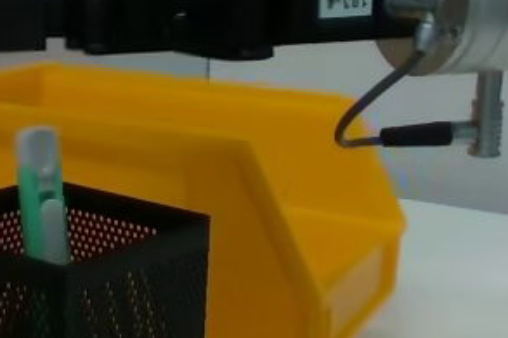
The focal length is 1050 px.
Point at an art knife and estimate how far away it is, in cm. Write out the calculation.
Pixel: (39, 196)
Endpoints: (19, 198), (64, 194)
Size in pixels = √((64 - 19)² + (198 - 194)²) = 45 px
True size ≈ 1.4 cm
Distance = focal length · true size / size in pixels = 1050 · 1.4 / 45 = 32.7 cm
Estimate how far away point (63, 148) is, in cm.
45.0
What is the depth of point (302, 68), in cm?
90.9
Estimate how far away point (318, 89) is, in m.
0.908
